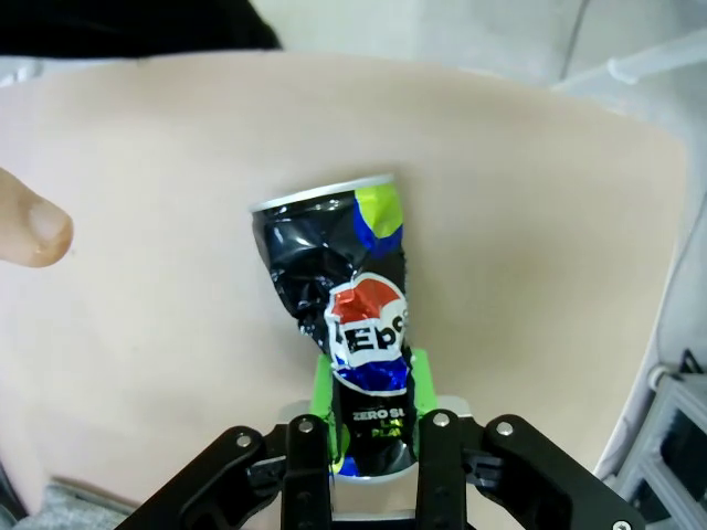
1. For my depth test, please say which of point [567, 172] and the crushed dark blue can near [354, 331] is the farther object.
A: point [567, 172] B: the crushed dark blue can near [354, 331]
A
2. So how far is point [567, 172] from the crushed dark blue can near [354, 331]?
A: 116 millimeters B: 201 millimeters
A
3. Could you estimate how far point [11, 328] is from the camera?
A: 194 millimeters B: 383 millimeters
A
